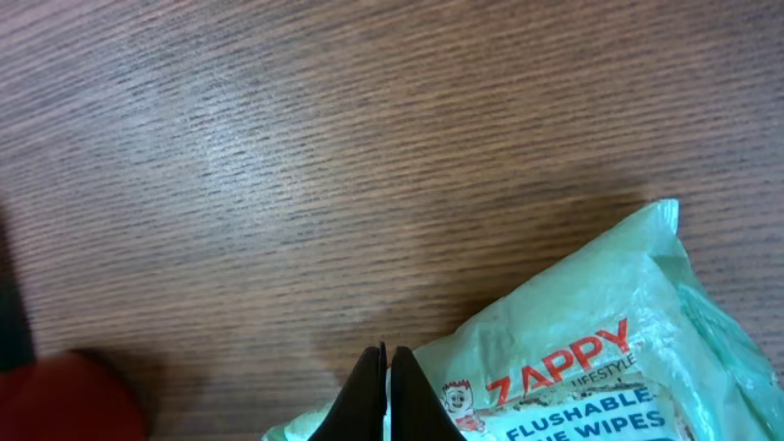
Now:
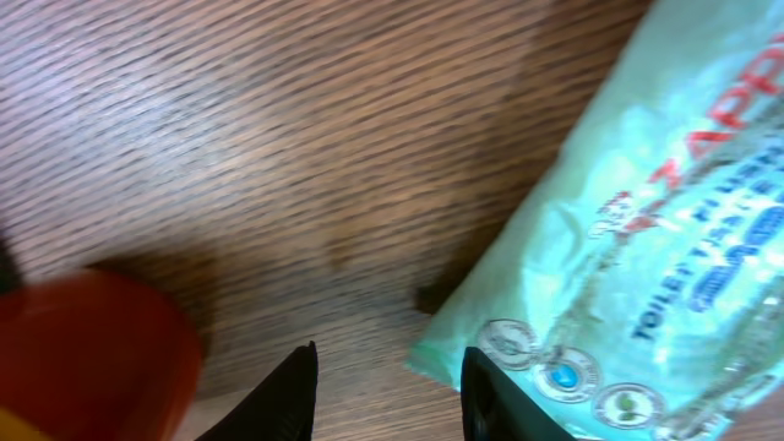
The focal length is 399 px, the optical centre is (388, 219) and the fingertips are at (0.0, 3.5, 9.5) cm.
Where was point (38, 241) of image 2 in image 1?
[49, 325]
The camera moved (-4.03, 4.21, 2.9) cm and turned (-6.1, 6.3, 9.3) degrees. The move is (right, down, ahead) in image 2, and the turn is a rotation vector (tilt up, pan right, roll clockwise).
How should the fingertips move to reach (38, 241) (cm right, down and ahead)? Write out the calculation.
Same point in image 1: (49, 325)
Lens distortion: small
With the camera's turn undone = (49, 325) rotated by (6.1, -6.3, -9.3) degrees = (-1, 350)
Disparity in y = 350 − 241 = 109 px
Pixels from centre = 350 − 219 = 131 px
Depth = (focal length × move down − pixels from centre × move ahead) ÷ disparity = (399 × 4.21 − 131 × 2.9) ÷ 109 = (1679.79 − 379.9) ÷ 109 = 1299.89 ÷ 109 = 11.9 cm
Right of the camera ≈ -10.6 cm
Down from the camera ≈ 0.7 cm
From the fingertips = (right, down, depth) − fingertips = (-10.6, 0.7, 11.9) − (0.0, 3.5, 9.5) = (-10.6, -2.8, 2.4) cm
Between the fingers? no
